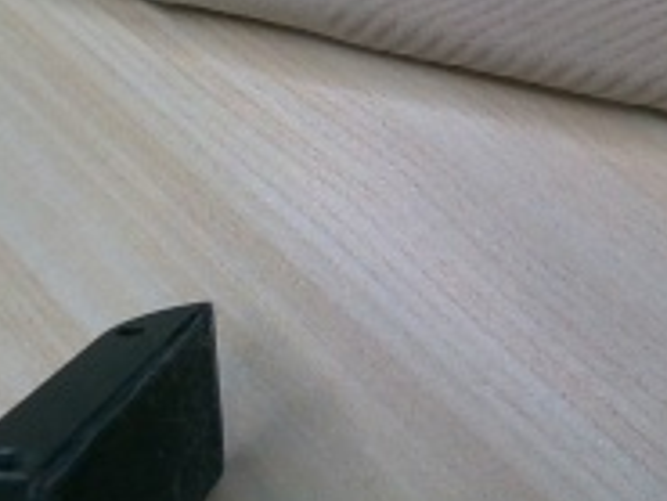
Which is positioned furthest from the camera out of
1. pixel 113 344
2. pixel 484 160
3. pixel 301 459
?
pixel 484 160

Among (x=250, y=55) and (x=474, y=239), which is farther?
(x=250, y=55)

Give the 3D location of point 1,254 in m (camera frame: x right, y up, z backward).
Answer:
(-0.049, -0.001, -0.128)

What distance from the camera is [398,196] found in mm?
123

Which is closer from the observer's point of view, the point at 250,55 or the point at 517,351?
the point at 517,351

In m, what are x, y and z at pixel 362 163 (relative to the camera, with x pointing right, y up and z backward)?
(0.005, 0.014, -0.127)

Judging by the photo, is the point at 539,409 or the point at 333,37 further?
the point at 333,37

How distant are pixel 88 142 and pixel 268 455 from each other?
2.51 inches

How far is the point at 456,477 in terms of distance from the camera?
3.90 inches

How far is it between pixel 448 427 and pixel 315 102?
0.200 feet

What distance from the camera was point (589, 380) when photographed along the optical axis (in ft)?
0.337

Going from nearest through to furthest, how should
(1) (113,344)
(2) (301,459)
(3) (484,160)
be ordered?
(1) (113,344), (2) (301,459), (3) (484,160)

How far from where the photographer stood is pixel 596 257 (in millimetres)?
112

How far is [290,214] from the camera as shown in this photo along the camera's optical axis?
12.4 centimetres

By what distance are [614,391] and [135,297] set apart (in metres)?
0.070

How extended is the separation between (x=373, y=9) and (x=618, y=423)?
0.261 ft

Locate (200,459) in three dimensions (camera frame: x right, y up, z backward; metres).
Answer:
(-0.015, -0.024, -0.090)

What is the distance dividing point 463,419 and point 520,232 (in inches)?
1.21

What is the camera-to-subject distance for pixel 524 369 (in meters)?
0.105

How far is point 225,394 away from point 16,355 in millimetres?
31

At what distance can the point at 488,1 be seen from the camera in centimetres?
13.0

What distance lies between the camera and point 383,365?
10.9cm

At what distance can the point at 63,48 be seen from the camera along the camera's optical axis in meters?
0.150
